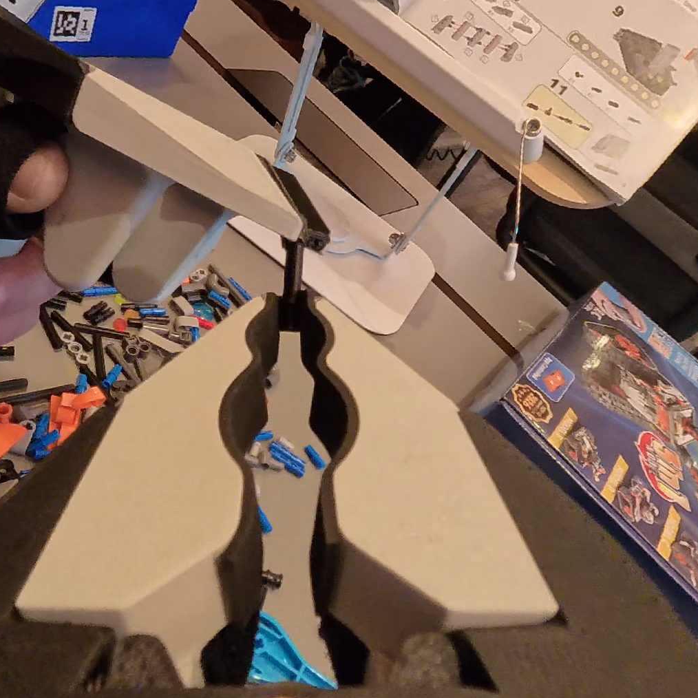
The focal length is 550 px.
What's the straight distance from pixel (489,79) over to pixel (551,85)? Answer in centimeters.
roughly 3.9 cm

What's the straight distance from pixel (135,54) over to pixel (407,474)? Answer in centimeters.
roughly 58.7 cm

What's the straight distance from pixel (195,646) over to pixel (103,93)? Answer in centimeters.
roughly 12.5 cm

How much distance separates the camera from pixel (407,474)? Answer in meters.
roughly 0.083 m

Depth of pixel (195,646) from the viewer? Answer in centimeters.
roughly 7.1 cm

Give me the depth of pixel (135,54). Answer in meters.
roughly 0.528 m

